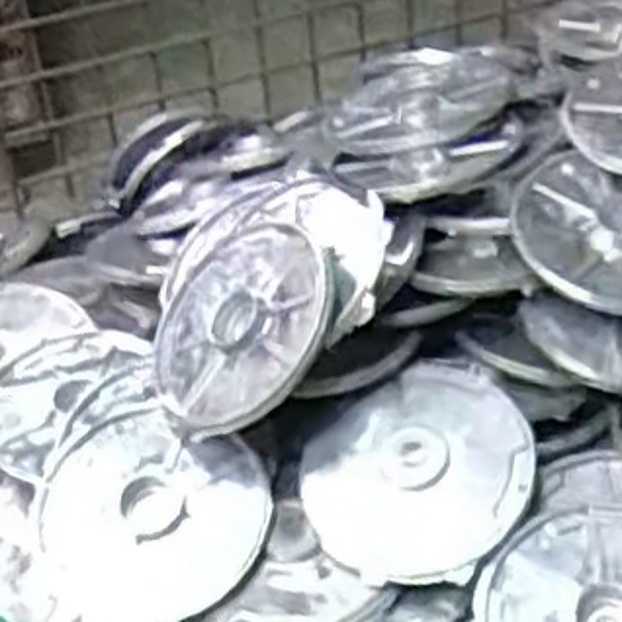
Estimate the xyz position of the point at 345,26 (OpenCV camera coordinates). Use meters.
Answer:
(0.031, -0.256, 1.091)

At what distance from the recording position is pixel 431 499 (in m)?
0.735

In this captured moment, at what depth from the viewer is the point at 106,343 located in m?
0.889

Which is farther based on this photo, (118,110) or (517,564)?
(118,110)

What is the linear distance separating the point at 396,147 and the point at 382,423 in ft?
0.640

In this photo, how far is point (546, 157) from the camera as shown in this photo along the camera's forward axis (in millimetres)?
815

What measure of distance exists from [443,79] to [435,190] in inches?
5.01

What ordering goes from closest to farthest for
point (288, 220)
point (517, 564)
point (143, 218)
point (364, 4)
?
point (517, 564) → point (288, 220) → point (143, 218) → point (364, 4)

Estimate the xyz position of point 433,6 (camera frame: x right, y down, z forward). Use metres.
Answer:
(0.130, -0.322, 1.281)

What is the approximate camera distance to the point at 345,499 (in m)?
0.753

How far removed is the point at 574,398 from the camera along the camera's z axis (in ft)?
2.559

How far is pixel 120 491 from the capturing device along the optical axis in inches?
30.33

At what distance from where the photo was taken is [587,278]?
0.731m

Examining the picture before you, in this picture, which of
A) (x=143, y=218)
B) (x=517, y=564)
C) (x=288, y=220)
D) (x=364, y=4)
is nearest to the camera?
(x=517, y=564)

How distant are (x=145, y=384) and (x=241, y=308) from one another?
0.311ft

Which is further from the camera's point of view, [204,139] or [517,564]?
[204,139]

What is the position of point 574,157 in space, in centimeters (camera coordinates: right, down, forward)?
(17.3, -10.1, 80.4)

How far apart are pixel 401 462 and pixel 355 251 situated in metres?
0.134

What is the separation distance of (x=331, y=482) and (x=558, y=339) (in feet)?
0.541

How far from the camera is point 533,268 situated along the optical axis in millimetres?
755

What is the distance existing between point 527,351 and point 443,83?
224mm

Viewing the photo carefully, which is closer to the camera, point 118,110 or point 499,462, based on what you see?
point 499,462

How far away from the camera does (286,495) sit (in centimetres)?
77.2
